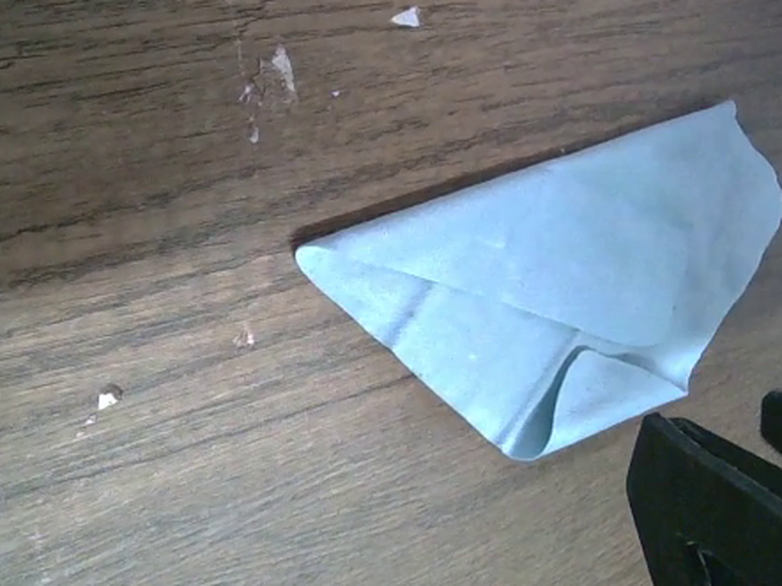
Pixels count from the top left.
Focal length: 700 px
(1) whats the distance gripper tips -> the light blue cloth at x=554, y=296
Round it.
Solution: around 13 centimetres
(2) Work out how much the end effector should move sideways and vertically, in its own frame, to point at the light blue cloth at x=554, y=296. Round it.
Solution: 7 centimetres to the right and 4 centimetres down
